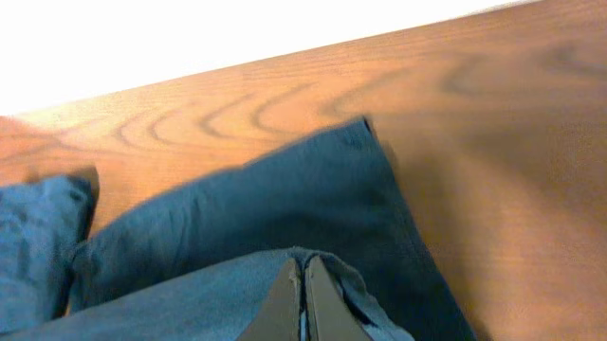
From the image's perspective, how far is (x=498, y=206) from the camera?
0.268m

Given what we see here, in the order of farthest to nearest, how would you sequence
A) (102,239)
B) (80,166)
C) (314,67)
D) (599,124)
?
(80,166) → (102,239) → (314,67) → (599,124)

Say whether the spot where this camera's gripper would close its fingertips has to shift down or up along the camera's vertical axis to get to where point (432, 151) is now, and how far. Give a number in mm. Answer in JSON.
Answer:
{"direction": "up", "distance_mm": 53}

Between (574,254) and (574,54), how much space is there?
0.595ft

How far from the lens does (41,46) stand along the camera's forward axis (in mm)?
483

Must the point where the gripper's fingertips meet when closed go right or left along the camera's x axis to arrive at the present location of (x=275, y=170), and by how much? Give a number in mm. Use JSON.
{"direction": "left", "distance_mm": 30}

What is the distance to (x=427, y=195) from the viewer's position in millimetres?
295

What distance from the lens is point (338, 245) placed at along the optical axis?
1.010ft

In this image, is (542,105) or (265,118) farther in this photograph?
(265,118)

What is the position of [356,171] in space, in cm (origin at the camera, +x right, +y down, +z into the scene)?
(5.9, 0.3, 32.7)

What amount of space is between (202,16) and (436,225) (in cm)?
35.8

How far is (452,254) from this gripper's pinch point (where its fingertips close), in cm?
22.5

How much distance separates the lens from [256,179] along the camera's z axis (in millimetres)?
373

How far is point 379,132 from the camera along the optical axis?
336 millimetres

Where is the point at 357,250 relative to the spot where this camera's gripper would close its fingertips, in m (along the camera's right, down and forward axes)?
(0.055, 0.044, 0.204)

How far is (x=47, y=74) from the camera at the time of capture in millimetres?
562

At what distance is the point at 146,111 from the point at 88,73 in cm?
13.4

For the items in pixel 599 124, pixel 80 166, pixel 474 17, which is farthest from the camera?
pixel 80 166

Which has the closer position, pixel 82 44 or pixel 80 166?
pixel 82 44

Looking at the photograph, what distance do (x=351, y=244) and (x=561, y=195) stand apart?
0.593ft

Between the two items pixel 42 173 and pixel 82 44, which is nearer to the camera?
pixel 82 44

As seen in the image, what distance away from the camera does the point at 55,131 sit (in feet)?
2.106

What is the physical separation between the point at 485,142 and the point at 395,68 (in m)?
0.129

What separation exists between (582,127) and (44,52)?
0.716 metres

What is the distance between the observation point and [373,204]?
308mm

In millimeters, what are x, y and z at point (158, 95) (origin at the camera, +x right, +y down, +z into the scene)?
(-244, -128, 527)

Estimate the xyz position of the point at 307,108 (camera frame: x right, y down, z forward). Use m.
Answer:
(0.009, -0.076, 0.386)
